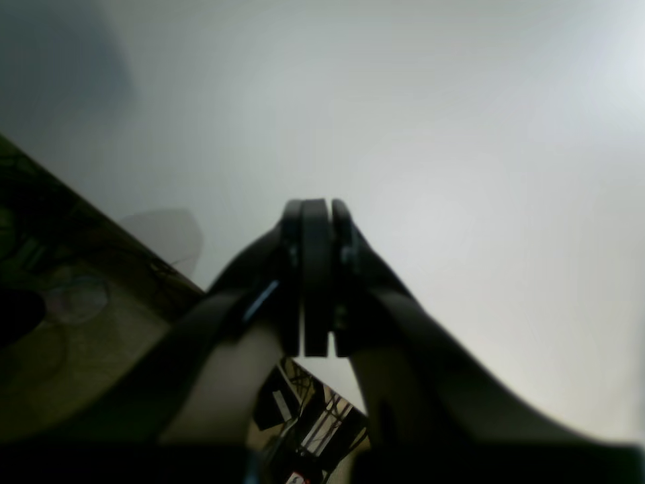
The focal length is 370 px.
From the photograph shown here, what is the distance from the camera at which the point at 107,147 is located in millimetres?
206

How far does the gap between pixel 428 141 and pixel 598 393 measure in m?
0.209

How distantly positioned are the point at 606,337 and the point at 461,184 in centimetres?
14.8

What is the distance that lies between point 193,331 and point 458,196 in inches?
8.18

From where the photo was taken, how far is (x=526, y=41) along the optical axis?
247mm

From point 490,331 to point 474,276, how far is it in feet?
0.124

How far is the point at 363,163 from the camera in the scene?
0.229 m

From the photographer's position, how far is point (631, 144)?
256 millimetres

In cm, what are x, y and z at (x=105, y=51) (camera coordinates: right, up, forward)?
(-12.5, 11.0, 20.7)

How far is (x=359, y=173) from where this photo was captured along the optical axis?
22.8 centimetres

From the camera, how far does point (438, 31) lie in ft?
0.781

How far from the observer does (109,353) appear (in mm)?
833

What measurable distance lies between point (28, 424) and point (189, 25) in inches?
39.70

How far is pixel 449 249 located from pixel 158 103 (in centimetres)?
19.9

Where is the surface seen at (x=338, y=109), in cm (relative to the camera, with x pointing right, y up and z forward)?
(1.0, 8.1, 22.7)

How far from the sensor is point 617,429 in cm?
25.5

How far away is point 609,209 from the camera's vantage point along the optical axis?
0.253 metres

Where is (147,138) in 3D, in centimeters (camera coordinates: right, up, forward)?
(-10.1, 6.0, 20.9)
